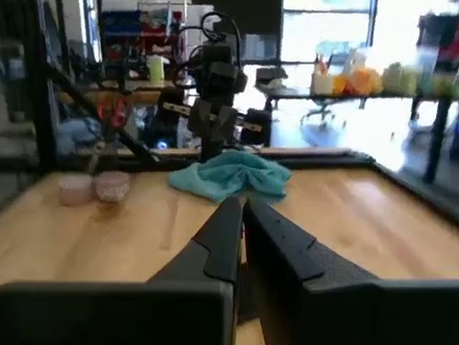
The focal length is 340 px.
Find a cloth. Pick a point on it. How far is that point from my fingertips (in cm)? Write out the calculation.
Where the fingertips would meet: pixel (252, 216), depth ≈ 10.9 cm
Cloth: pixel (230, 174), depth ≈ 65.6 cm
Ahead = object depth - fingertip depth = 65.6 - 10.9 = 54.7 cm
Right of the fingertips ≈ 1.2 cm
Down from the fingertips ≈ 1.3 cm
Total distance = √(ahead² + right² + down²) = √(54.7² + 1.2² + 1.3²) = 54.7 cm
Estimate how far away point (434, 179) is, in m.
2.781
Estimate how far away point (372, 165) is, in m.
0.769
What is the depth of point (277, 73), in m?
2.732
